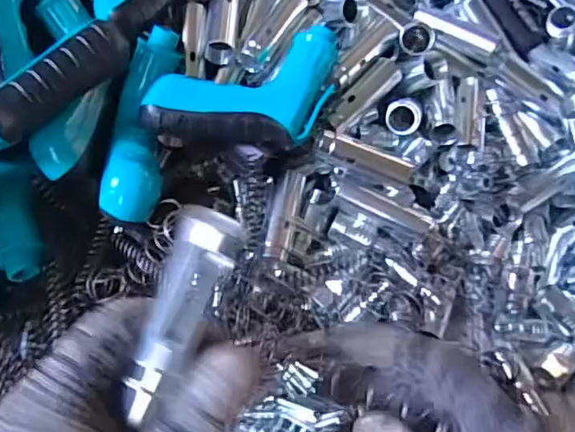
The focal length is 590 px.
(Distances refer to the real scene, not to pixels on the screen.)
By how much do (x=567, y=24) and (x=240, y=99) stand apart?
0.285 meters

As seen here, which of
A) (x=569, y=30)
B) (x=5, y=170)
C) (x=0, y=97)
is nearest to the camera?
(x=0, y=97)

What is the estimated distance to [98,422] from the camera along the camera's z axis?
19.7 cm

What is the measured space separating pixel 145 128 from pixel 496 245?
0.272 meters

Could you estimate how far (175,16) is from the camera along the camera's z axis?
44.3 cm

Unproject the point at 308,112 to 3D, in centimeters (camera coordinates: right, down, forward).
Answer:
(1.4, -7.2, 40.6)

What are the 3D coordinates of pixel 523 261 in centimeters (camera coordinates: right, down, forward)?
(17.1, 3.2, 44.5)

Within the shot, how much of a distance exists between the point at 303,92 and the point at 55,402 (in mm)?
265

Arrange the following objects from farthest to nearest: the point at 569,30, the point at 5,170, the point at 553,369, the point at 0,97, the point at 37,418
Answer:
the point at 569,30 > the point at 553,369 > the point at 5,170 > the point at 0,97 > the point at 37,418

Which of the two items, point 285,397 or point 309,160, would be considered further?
point 309,160

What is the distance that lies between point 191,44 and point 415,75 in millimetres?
169

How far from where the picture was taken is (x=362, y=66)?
1.425ft

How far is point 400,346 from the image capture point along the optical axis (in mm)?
239

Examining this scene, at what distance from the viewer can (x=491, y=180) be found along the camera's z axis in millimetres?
459

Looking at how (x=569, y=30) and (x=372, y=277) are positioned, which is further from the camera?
(x=569, y=30)

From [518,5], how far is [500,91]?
0.079 meters

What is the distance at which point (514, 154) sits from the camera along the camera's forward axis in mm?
469

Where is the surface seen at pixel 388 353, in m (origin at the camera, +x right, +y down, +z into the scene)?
(0.040, 0.054, 0.241)

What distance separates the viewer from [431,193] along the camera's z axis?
468 mm

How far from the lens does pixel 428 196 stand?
0.467m

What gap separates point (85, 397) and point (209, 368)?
43 millimetres

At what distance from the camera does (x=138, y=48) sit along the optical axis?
0.407 meters

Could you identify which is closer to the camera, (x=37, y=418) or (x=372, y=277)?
(x=37, y=418)
